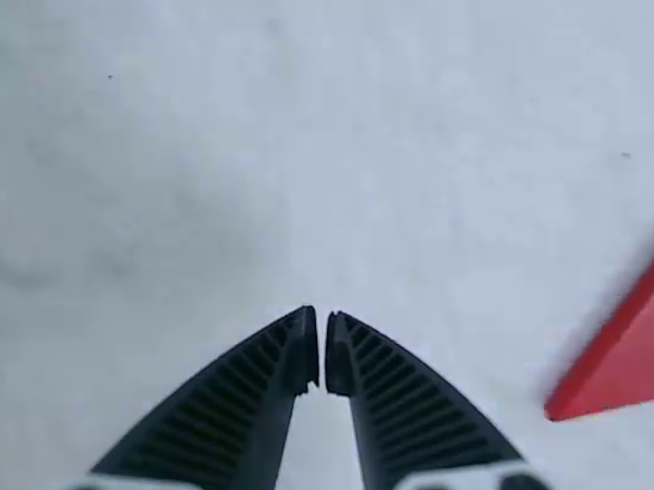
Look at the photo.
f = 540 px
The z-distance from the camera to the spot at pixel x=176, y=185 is 6 inches.
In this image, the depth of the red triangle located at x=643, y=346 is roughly 6 inches.
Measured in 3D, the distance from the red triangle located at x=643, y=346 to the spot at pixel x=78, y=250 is 6 inches.
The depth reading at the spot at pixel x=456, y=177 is 6 inches.
